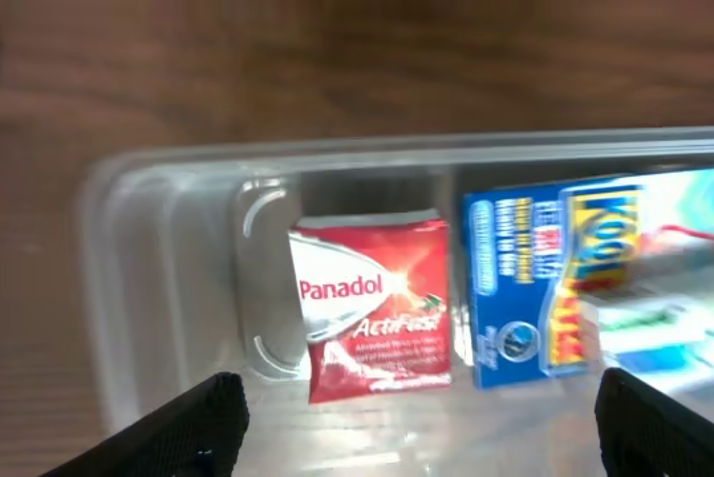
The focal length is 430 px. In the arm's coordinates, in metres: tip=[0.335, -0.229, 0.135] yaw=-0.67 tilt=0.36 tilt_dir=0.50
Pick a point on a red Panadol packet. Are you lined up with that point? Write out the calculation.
Red Panadol packet: at (374, 306)
Where the gripper would land: (375, 286)
Offset right in the image ≈ 0.000 m
Offset up in the image ≈ -0.009 m
Image right, in the arm's axes = (cos(yaw), sin(yaw)) = (cos(-0.67), sin(-0.67)) = (0.784, -0.621)
Image up, in the arm's axes = (-sin(yaw), cos(yaw)) = (0.621, 0.784)
Move = offset right · image right + offset up · image up = 0.000 · (0.784, -0.621) + (-0.009) · (0.621, 0.784) = (-0.006, -0.007) m
Target = tip + move = (0.335, -0.229) + (-0.006, -0.007) = (0.329, -0.236) m
Length of the move = √((-0.006)² + (-0.007)²) = 0.009 m
Lined up (within 0.02 m)? 0.009 < 0.02, so yes
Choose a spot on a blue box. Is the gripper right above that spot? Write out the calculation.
Blue box: at (527, 287)
Where the gripper would land: (375, 286)
Offset right in the image ≈ 0.075 m
Offset up in the image ≈ -0.003 m
Image right, in the arm's axes = (cos(yaw), sin(yaw)) = (cos(-0.67), sin(-0.67)) = (0.784, -0.621)
Image up, in the arm's axes = (-sin(yaw), cos(yaw)) = (0.621, 0.784)
Move = offset right · image right + offset up · image up = 0.075 · (0.784, -0.621) + (-0.003) · (0.621, 0.784) = (0.057, -0.049) m
Target = tip + move = (0.335, -0.229) + (0.057, -0.049) = (0.392, -0.278) m
Length of the move = √(0.057² + (-0.049)²) = 0.075 m
Lined up (within 0.02 m)? 0.075 ≥ 0.02, so no
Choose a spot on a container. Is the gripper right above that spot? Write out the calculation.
Container: at (116, 199)
Where the gripper would land: (375, 286)
Offset right in the image ≈ -0.127 m
Offset up in the image ≈ 0.037 m
Image right, in the arm's axes = (cos(yaw), sin(yaw)) = (cos(-0.67), sin(-0.67)) = (0.784, -0.621)
Image up, in the arm's axes = (-sin(yaw), cos(yaw)) = (0.621, 0.784)
Move = offset right · image right + offset up · image up = -0.127 · (0.784, -0.621) + 0.037 · (0.621, 0.784) = (-0.077, 0.108) m
Target = tip + move = (0.335, -0.229) + (-0.077, 0.108) = (0.258, -0.121) m
Length of the move = √((-0.077)² + 0.108²) = 0.133 m
Lined up (within 0.02 m)? 0.133 ≥ 0.02, so no
